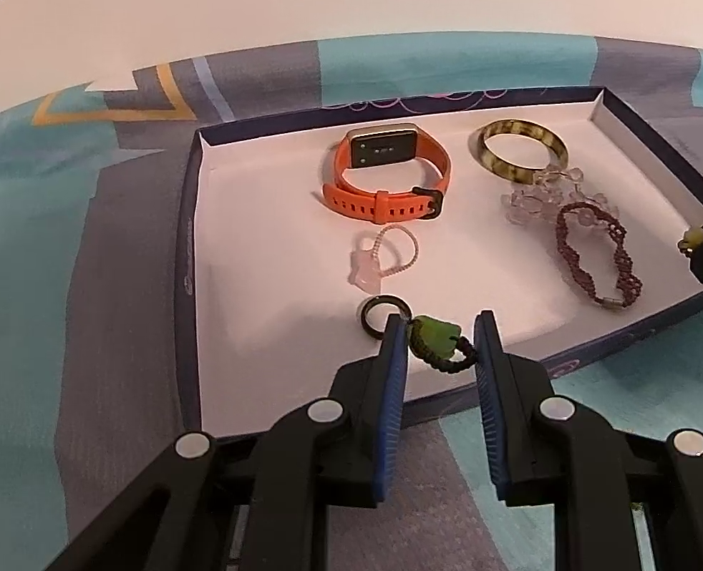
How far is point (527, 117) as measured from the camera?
0.911ft

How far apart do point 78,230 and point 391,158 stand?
0.20m

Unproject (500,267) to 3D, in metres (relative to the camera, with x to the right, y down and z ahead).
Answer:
(0.073, -0.008, 0.209)

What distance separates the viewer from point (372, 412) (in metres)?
0.09

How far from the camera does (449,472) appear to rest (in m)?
0.15

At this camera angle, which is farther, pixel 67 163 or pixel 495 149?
pixel 67 163

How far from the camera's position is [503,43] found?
0.996ft

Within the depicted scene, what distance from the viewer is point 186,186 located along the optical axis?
212 millimetres

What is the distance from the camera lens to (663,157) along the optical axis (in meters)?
0.23

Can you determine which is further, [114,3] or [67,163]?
[67,163]

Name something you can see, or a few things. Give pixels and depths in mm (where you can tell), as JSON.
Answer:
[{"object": "shallow white tray", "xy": [187, 254], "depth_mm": 192}, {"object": "black ring", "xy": [379, 313]}, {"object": "orange watch", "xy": [388, 175], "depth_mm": 253}, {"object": "purple beaded bracelet", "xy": [595, 257]}, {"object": "amber bangle", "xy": [520, 154]}, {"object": "green pendant", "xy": [432, 334], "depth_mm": 124}]

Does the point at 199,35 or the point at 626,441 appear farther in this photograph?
the point at 199,35

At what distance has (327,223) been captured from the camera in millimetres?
231

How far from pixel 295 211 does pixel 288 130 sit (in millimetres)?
57

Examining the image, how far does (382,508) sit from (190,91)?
28.8 cm

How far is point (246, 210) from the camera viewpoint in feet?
0.79

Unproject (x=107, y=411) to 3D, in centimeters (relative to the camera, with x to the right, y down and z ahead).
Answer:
(-11.0, 5.9, 17.0)

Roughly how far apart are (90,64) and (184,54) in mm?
81
